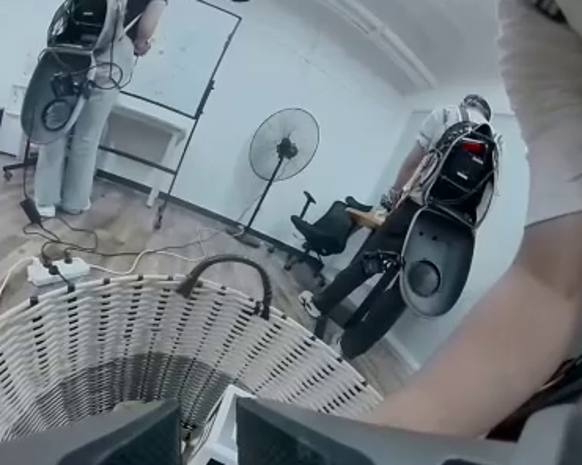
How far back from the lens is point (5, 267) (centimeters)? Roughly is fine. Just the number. 40
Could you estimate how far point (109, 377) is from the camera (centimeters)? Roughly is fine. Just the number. 22
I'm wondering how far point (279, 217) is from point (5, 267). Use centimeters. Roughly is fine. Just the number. 272
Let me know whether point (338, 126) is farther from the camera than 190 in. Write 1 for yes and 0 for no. 0
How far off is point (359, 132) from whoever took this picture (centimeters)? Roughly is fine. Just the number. 310
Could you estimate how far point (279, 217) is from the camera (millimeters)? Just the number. 2998
